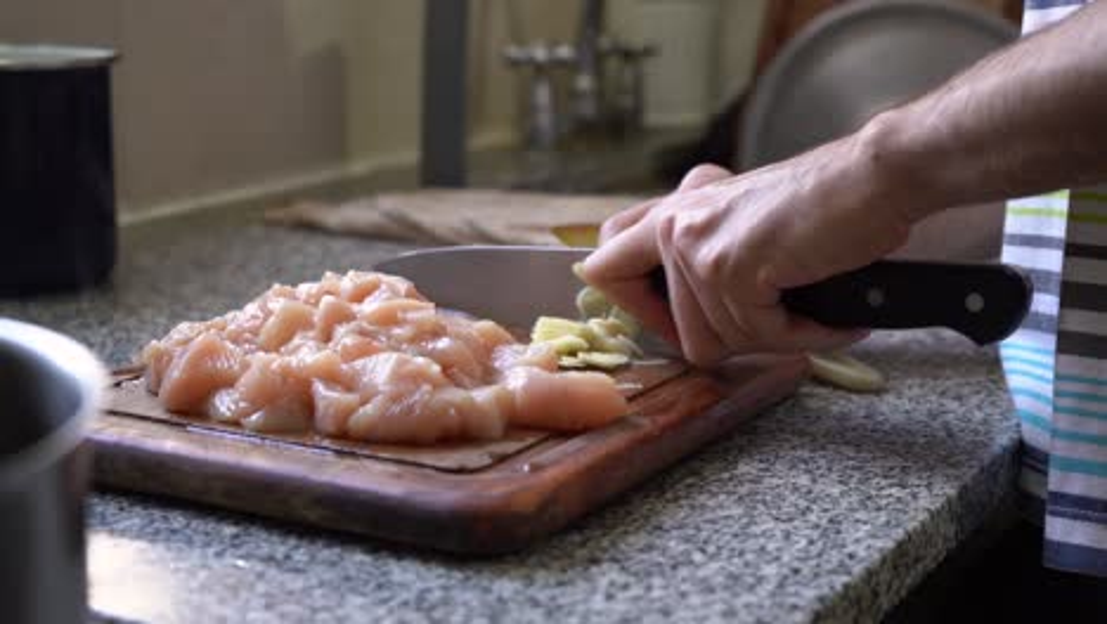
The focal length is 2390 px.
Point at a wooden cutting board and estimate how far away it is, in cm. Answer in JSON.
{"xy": [431, 478], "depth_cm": 97.6}
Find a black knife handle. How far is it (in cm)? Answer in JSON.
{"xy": [921, 299], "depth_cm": 110.3}
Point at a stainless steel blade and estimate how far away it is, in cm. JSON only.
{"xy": [495, 280], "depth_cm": 124.3}
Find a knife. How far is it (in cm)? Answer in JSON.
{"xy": [824, 303], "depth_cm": 111.1}
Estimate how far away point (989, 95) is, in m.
1.005
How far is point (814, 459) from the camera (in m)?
1.088
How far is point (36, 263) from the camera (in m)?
1.320
